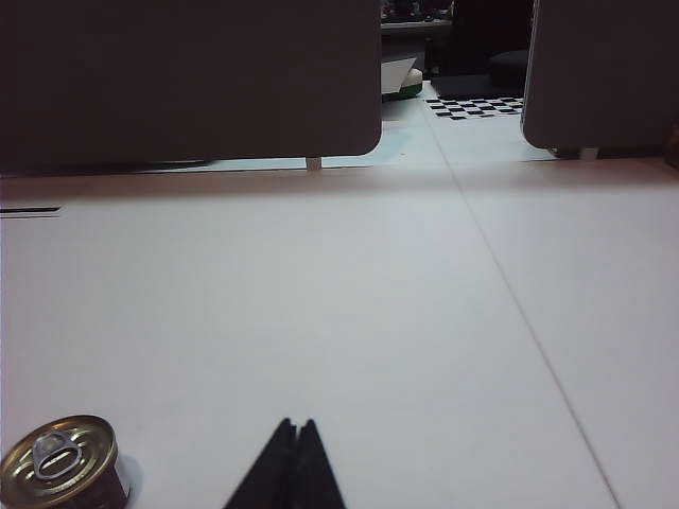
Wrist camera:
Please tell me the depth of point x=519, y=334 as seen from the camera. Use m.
about 0.362 m
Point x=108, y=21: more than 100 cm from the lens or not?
no
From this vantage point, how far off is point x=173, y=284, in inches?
about 17.6 in
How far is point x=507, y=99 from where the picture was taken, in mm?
about 1080 mm
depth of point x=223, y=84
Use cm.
about 64.8 cm
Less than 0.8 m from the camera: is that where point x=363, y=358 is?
yes
